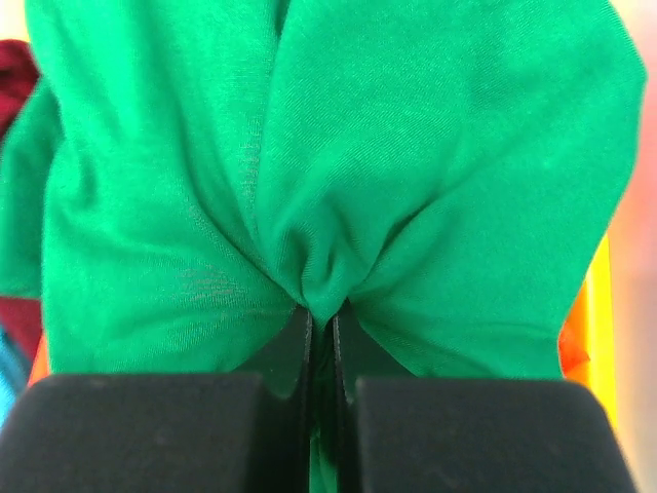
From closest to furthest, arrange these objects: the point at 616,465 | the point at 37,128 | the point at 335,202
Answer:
the point at 616,465, the point at 335,202, the point at 37,128

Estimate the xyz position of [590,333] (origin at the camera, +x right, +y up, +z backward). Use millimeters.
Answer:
(110, -34, -167)

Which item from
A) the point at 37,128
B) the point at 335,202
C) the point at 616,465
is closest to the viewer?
the point at 616,465

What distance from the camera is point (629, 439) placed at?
165 millimetres

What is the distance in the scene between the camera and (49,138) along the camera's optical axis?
5.52 inches

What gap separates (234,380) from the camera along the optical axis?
0.112 ft

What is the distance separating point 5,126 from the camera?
0.457 feet

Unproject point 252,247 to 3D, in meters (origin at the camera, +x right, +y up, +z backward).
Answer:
(-0.024, 0.001, -0.124)

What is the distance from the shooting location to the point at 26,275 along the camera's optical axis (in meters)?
0.136

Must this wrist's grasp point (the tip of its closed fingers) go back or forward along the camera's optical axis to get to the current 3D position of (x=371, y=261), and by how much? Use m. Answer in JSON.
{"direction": "back", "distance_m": 0.032}

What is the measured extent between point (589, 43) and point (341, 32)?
0.246ft

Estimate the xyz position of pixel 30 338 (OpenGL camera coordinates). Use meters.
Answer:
(-0.104, -0.031, -0.139)

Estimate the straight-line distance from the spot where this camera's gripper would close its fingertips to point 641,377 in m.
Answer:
0.131

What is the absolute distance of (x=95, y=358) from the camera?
4.80 inches

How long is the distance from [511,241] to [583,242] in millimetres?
24

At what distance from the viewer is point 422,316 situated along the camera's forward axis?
0.122 meters

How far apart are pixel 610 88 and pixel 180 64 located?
0.428 feet

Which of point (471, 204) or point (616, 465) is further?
point (471, 204)

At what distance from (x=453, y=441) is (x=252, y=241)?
0.100m

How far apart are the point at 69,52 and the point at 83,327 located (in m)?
0.086

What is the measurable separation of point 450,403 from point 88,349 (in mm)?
124

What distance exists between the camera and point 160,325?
0.120 meters

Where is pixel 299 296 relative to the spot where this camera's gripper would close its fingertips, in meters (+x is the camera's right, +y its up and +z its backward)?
(-0.007, 0.006, 0.029)

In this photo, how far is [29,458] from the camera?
30mm

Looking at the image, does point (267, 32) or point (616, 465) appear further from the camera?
point (267, 32)

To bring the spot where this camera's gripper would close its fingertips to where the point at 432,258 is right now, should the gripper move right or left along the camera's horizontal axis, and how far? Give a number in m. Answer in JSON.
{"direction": "right", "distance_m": 0.032}

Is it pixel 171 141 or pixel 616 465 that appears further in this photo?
pixel 171 141
